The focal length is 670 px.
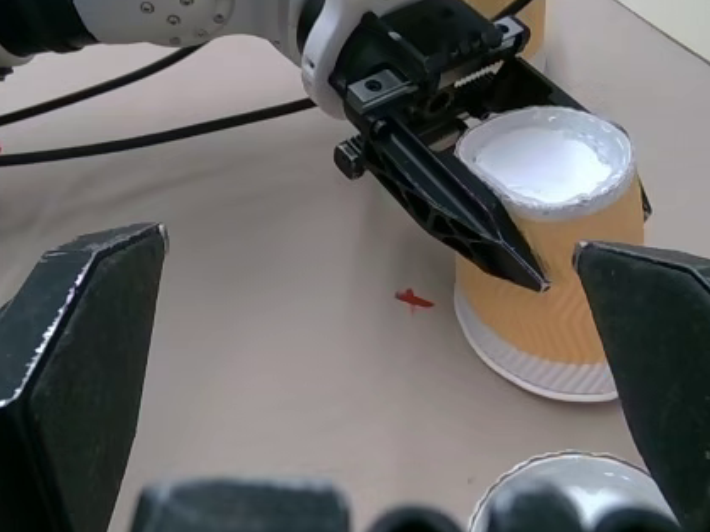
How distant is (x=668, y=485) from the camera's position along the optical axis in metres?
0.09

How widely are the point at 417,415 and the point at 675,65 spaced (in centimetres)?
26.3

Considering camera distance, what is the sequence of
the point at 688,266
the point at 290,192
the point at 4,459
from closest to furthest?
the point at 4,459, the point at 688,266, the point at 290,192

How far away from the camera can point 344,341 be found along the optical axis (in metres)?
0.27

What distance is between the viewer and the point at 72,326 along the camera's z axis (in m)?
0.07

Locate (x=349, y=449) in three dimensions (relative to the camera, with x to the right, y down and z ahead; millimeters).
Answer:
(-2, 65, 244)

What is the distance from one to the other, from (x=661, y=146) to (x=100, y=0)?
0.27m

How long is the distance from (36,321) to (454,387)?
20.7cm

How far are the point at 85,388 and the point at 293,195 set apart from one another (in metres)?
0.26

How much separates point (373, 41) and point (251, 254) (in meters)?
0.12

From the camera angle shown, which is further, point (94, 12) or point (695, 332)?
point (94, 12)

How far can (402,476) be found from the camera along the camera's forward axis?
236mm

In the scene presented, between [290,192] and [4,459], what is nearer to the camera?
[4,459]

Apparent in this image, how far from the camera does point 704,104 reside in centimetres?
35.2

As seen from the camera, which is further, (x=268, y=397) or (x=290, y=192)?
(x=290, y=192)

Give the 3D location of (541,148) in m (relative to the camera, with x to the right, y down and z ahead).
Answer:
(0.060, -0.038, 0.216)

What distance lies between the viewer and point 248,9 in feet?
0.89

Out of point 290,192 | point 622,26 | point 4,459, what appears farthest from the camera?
point 622,26

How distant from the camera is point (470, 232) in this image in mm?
211

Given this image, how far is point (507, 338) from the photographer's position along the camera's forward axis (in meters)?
0.24

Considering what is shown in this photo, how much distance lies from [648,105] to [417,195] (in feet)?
0.66

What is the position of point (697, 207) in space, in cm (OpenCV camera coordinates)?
(15.4, -2.7, 30.6)

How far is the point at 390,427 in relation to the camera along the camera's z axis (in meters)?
0.25
